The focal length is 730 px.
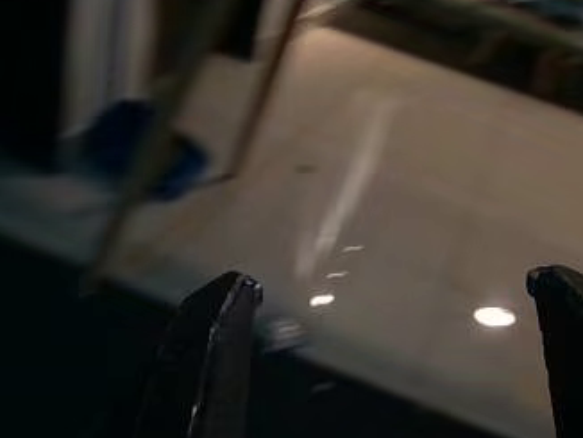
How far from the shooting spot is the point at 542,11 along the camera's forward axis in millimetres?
934

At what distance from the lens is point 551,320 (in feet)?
0.318

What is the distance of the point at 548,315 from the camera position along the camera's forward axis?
9.9cm

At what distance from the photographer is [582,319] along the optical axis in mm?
89

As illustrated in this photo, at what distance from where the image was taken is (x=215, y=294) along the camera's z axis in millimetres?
99

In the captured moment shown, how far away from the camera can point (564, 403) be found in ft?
0.298
